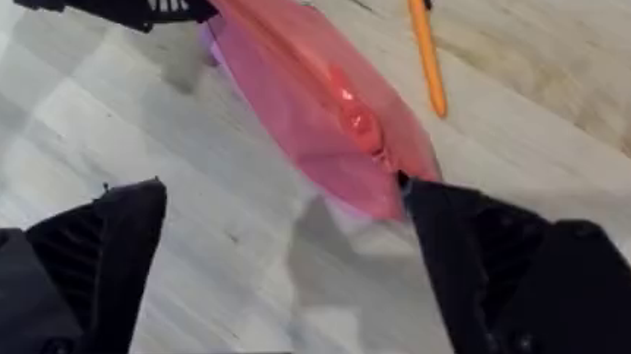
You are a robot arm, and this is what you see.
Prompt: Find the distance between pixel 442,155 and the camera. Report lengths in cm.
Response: approximately 40.4 centimeters

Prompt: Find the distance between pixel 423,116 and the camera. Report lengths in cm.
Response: approximately 40.6 centimeters

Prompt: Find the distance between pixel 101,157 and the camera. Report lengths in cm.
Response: approximately 44.8 centimeters

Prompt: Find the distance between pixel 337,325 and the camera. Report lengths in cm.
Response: approximately 41.3 centimeters

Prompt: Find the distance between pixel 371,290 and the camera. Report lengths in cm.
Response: approximately 41.0 centimeters

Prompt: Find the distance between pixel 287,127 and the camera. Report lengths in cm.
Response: approximately 36.6 centimeters

